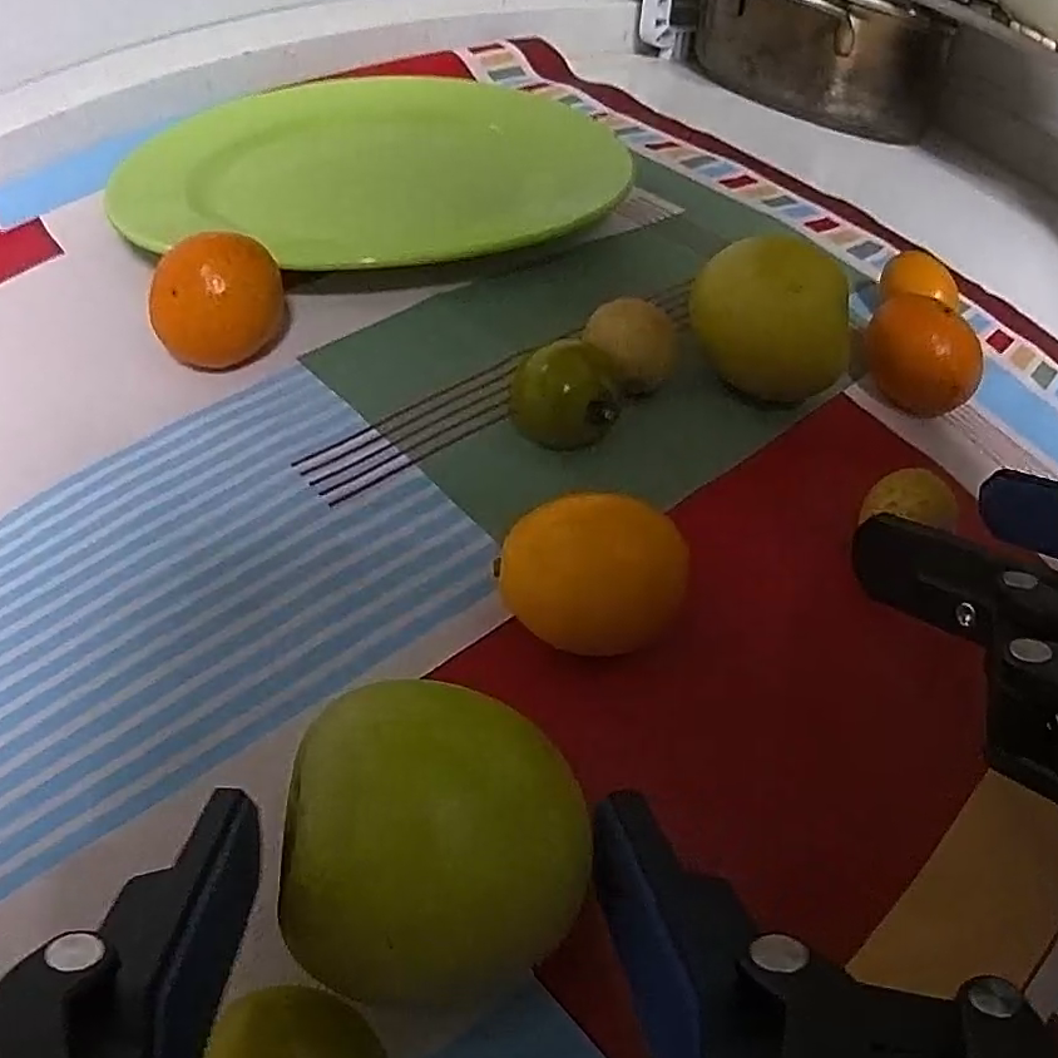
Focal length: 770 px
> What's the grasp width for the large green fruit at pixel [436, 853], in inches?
1.6 in
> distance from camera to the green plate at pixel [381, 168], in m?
0.297 m or so.
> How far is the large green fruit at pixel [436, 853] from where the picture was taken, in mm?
Roughly 90 mm.
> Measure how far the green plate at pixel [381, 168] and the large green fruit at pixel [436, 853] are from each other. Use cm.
The distance is about 30.5 cm.
